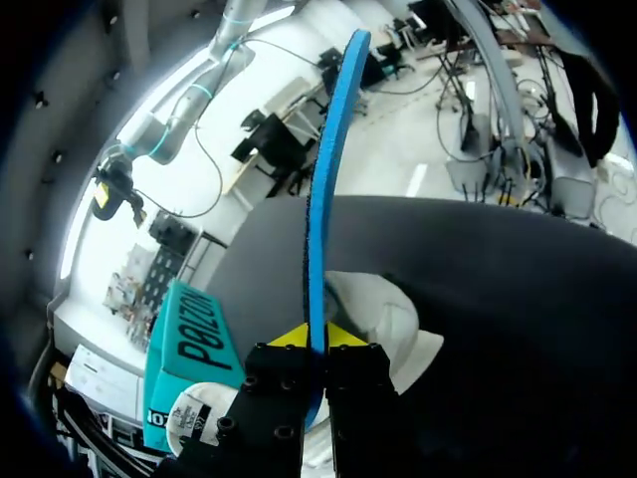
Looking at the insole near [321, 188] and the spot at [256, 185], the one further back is the spot at [256, 185].
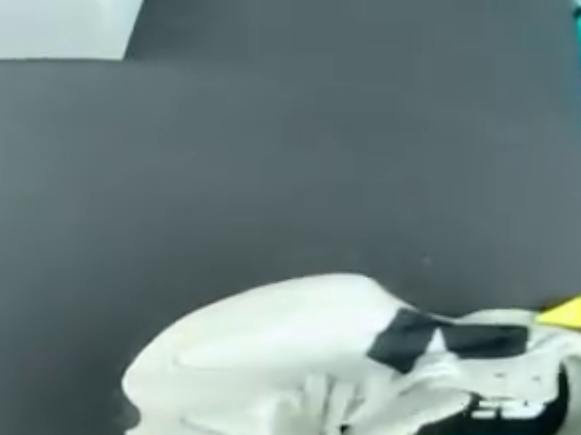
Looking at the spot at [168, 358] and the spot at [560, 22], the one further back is the spot at [560, 22].
